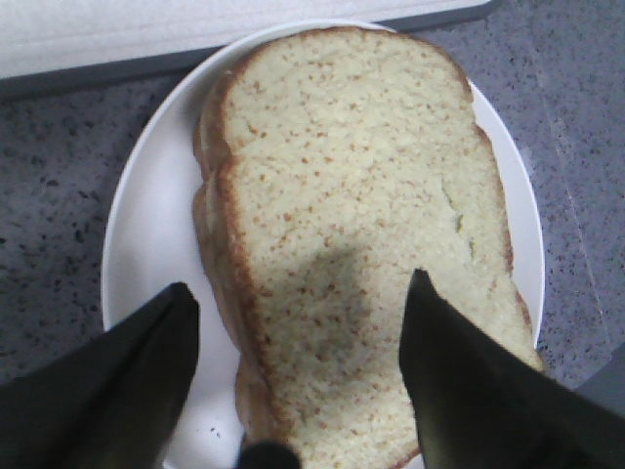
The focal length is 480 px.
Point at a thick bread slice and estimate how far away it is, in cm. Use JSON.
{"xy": [346, 158], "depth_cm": 15.4}
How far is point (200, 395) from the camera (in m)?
0.160
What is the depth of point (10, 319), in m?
0.139
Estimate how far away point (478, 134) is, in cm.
17.8
